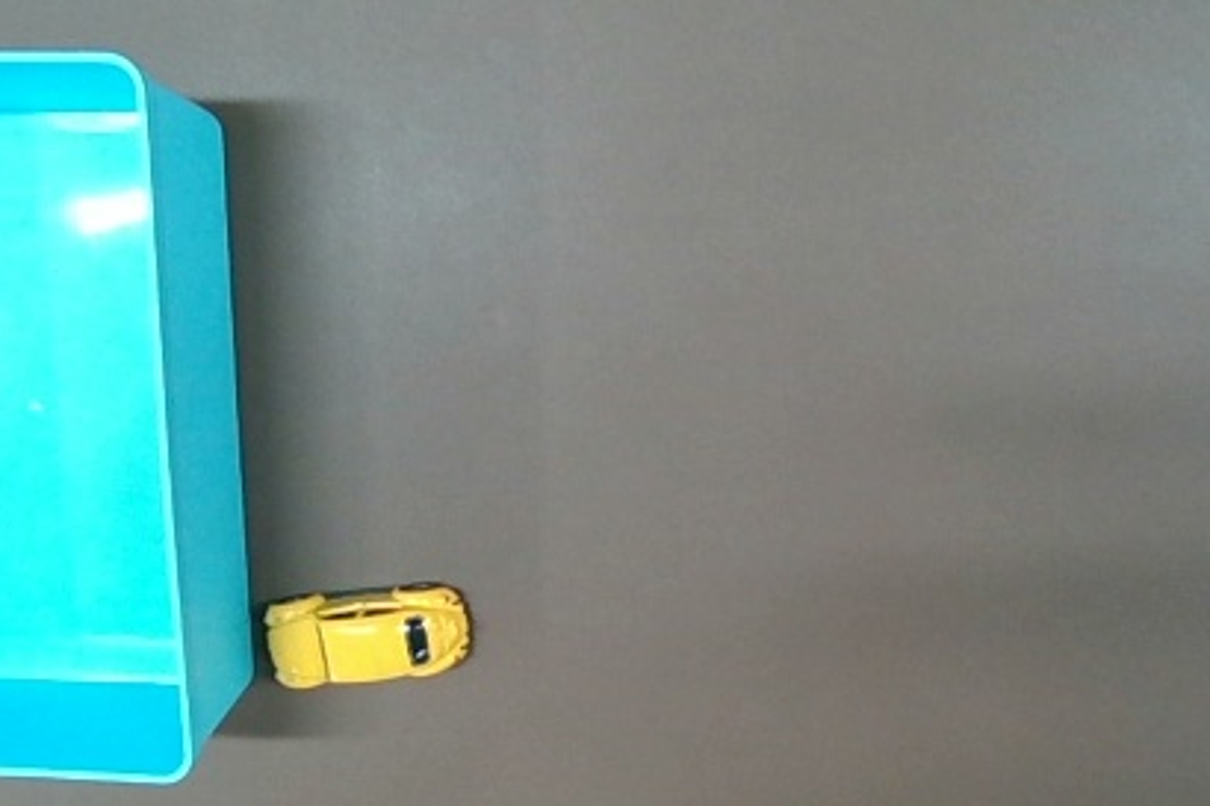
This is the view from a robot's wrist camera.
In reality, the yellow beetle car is 47mm wide.
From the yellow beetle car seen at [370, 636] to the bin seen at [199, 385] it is 149mm.
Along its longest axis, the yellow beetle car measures 109mm.
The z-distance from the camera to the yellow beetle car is 585mm.
